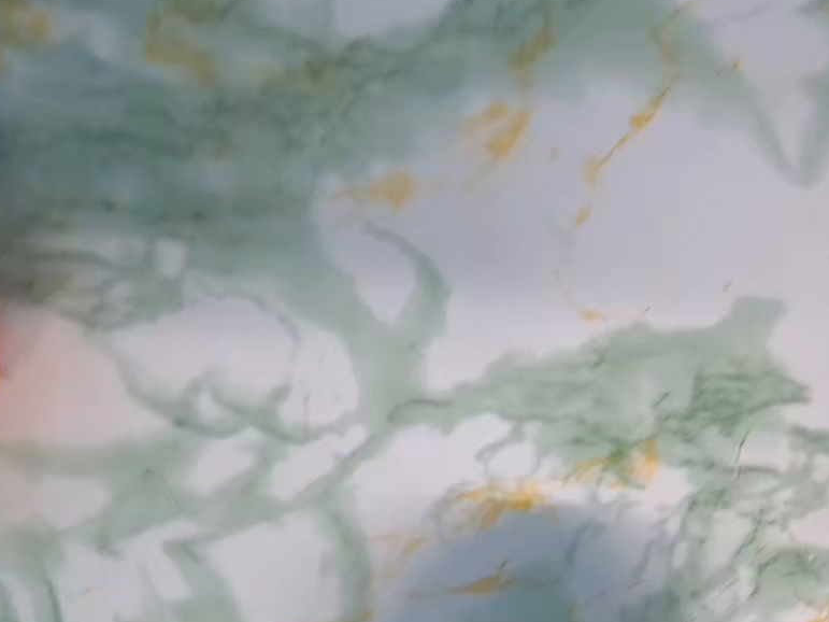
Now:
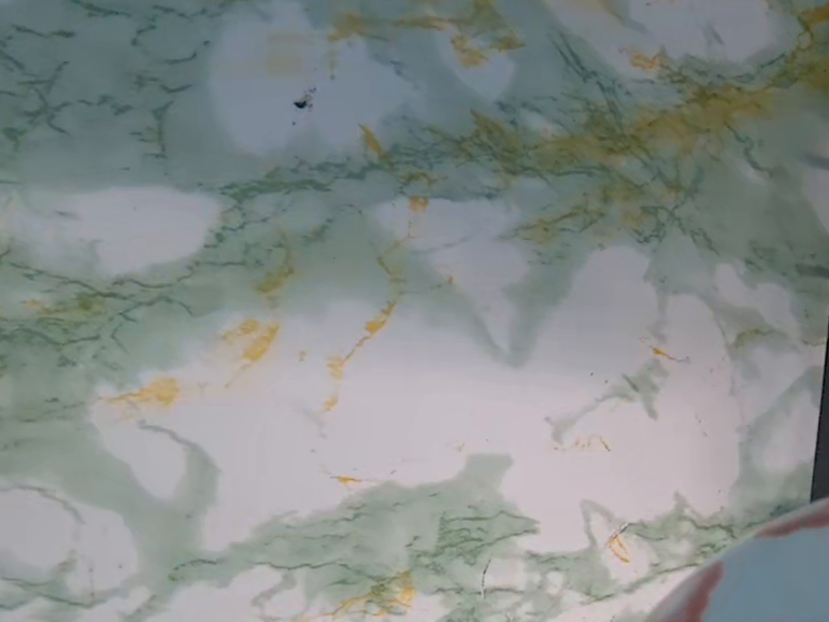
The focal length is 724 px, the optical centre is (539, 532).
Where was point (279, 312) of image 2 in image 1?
[532, 95]
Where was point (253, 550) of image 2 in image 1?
[481, 393]
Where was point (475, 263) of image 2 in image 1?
[771, 42]
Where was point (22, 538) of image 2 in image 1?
[235, 355]
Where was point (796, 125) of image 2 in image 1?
out of view
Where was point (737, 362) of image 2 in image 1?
out of view
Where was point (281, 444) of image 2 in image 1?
[522, 264]
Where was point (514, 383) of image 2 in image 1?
[803, 205]
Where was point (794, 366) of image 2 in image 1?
out of view
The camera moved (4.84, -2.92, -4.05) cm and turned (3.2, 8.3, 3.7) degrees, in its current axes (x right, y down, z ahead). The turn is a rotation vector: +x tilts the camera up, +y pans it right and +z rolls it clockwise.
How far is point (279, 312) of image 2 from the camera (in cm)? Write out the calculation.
In image 1: (532, 95)
Lens distortion: small, but non-square pixels can throw off triangulation
Estimated depth ≈ 23.5 cm
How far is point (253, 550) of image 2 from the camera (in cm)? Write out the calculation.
In image 1: (481, 393)
Lens distortion: small, but non-square pixels can throw off triangulation
Estimated depth ≈ 24.2 cm
